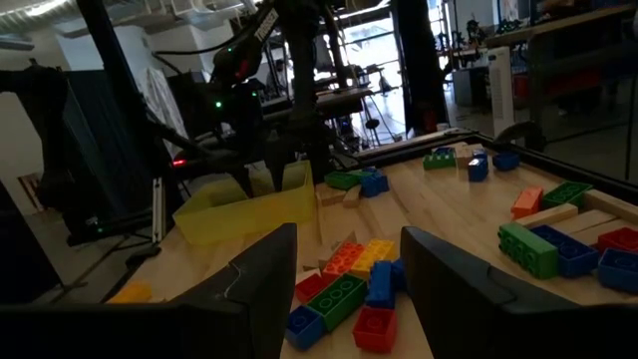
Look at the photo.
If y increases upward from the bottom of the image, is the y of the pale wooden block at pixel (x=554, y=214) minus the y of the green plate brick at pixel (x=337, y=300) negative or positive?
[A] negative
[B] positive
B

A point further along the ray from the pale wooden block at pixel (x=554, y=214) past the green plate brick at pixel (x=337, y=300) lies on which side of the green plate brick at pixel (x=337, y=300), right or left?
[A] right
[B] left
B

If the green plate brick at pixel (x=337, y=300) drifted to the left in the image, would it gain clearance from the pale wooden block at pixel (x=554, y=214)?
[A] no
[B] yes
B

